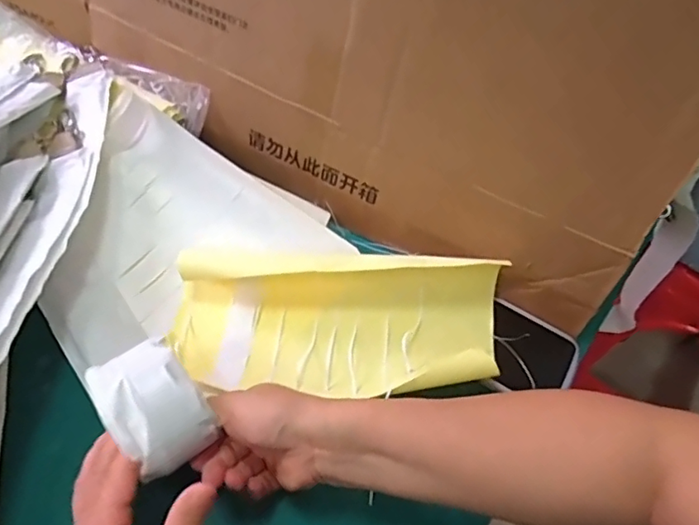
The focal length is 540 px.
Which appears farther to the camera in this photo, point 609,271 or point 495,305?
point 495,305

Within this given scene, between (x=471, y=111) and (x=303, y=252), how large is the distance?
0.184m

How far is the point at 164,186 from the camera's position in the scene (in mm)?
516

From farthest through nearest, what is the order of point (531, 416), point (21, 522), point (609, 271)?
1. point (609, 271)
2. point (21, 522)
3. point (531, 416)

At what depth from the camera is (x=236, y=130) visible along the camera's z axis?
1.800ft

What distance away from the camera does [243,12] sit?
1.570 ft

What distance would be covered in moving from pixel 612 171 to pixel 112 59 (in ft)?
1.662

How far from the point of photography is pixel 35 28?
0.641 metres

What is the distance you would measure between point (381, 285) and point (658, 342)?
3.169 feet

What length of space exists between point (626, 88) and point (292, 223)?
0.289 m

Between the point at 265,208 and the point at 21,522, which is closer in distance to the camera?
the point at 21,522

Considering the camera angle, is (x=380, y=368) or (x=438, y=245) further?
(x=438, y=245)

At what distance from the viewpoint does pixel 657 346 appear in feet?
3.934

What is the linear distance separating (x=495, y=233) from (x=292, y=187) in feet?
0.680

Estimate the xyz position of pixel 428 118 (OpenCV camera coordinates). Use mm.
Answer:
(64, -117, 442)

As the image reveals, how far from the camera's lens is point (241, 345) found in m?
0.453

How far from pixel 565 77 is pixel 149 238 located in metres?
0.371

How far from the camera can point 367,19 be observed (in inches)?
16.70

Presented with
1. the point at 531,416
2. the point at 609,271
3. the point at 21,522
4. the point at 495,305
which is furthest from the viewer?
the point at 495,305

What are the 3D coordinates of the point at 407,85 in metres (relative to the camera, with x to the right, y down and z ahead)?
(0.046, -0.142, 0.436)

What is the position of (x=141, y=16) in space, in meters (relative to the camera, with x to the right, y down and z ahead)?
(-0.206, -0.244, 0.538)

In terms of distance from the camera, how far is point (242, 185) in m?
0.516

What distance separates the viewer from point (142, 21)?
0.540 m
